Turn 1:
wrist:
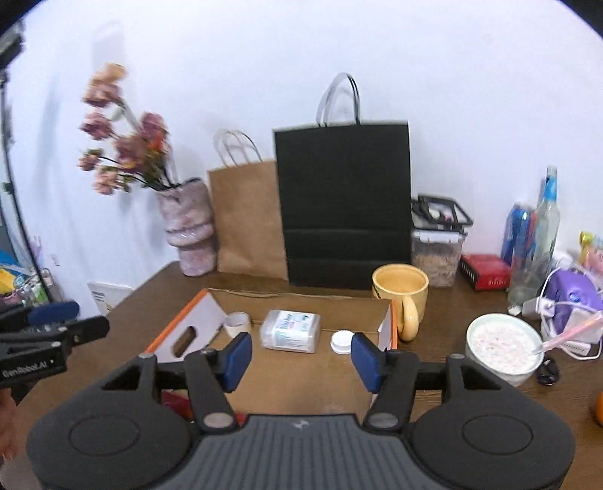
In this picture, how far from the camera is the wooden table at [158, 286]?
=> around 69.1 cm
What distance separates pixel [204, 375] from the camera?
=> around 7.8 cm
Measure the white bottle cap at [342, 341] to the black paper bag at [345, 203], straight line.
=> around 24.9 cm
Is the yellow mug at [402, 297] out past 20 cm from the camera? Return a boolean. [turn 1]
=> true
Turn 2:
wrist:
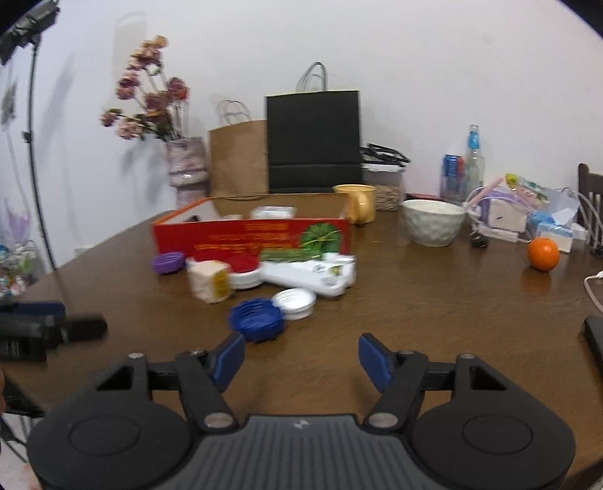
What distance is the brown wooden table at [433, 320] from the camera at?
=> around 27.7 cm
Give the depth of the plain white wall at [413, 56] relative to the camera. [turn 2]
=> around 59.6 cm
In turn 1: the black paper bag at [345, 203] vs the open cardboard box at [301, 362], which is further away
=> the black paper bag
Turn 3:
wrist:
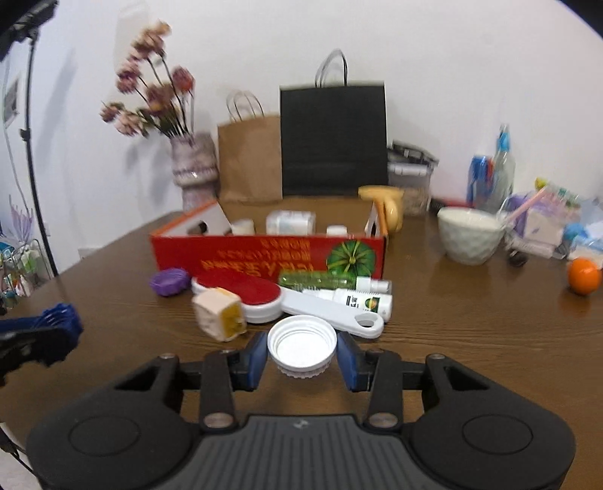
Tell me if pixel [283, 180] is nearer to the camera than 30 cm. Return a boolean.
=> false
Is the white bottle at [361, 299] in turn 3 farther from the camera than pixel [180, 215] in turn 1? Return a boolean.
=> false
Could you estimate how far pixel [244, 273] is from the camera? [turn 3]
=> around 34.2 cm
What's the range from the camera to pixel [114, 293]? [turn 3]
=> around 37.3 cm
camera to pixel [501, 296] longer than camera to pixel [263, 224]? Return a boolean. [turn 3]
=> false
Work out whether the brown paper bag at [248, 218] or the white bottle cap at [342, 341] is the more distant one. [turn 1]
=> the brown paper bag
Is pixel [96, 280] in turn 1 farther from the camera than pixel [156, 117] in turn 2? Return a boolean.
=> true
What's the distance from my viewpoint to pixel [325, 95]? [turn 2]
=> around 61.7 cm
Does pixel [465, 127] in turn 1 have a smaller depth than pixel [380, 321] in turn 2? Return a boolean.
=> false
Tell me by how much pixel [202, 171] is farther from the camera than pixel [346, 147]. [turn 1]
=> around 22.2 cm
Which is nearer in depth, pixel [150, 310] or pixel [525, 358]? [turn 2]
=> pixel [525, 358]
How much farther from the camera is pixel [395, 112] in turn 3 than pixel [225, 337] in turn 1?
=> 15.6 cm
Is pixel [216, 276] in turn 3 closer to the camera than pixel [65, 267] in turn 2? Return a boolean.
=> true
